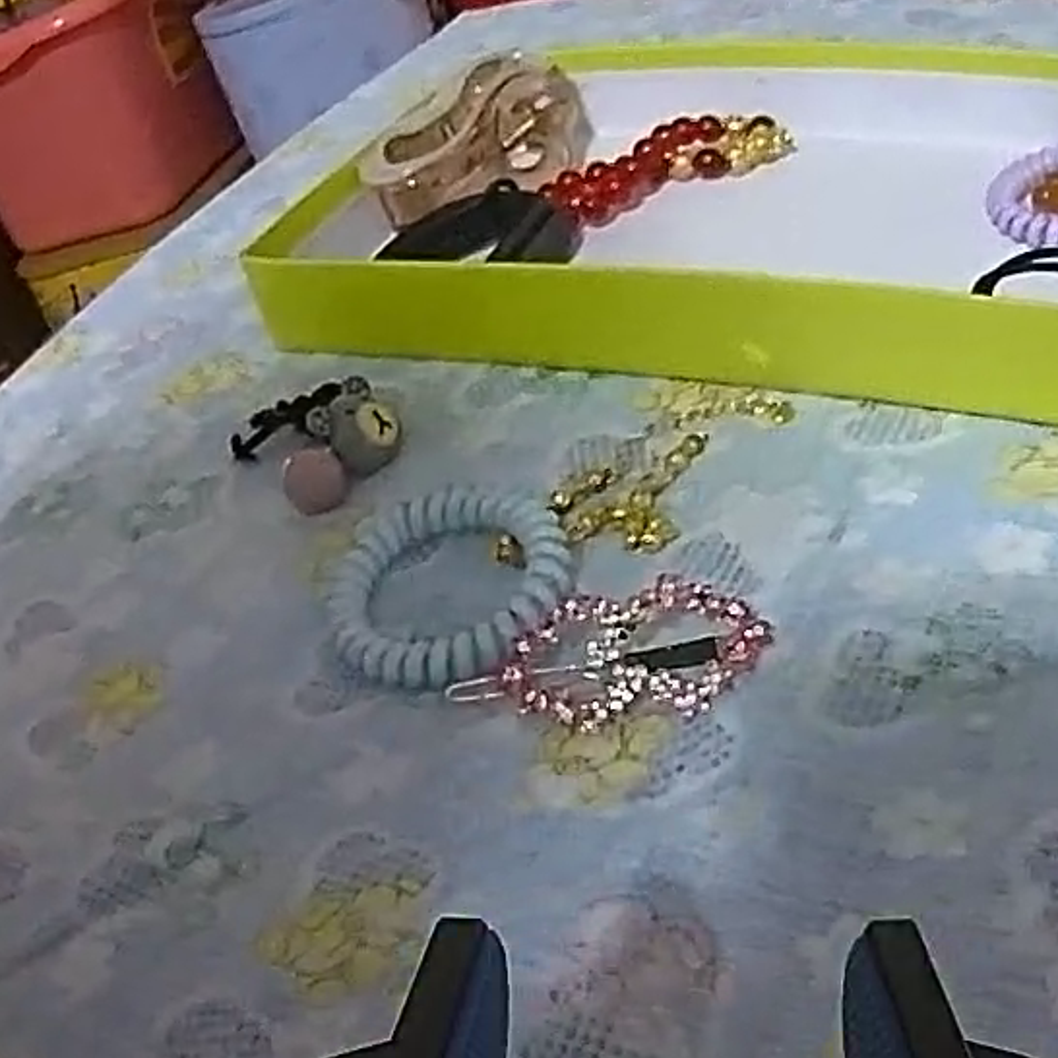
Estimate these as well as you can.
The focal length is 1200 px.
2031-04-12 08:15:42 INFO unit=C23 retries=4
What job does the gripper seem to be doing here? Tidying hair accessories into a box
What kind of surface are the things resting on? They are on a table covered with a pale blue, patterned cloth or sheet.
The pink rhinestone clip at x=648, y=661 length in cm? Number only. 5.5
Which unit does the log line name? The log line names unit C23.
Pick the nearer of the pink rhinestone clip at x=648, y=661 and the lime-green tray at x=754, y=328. pink rhinestone clip
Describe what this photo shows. Several hair accessories and beaded pieces lie on a pale blue patterned surface, with more of them inside a shallow green-sided box. Colourful containers stand in the background at the upper left. Two dark gripper fingers reach in from the bottom edge.
